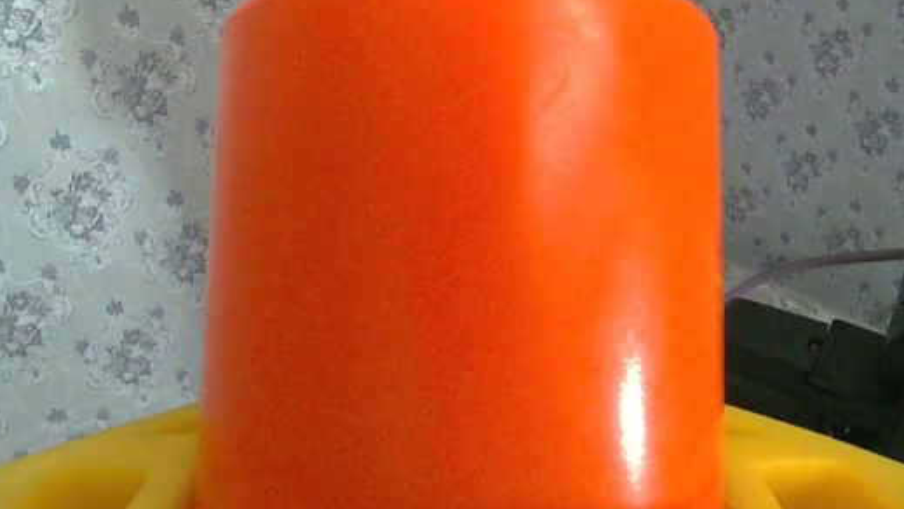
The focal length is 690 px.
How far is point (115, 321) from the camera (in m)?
0.484
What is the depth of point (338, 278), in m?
0.055
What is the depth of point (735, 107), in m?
0.743
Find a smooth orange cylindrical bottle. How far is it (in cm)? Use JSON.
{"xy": [464, 372], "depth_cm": 5.3}
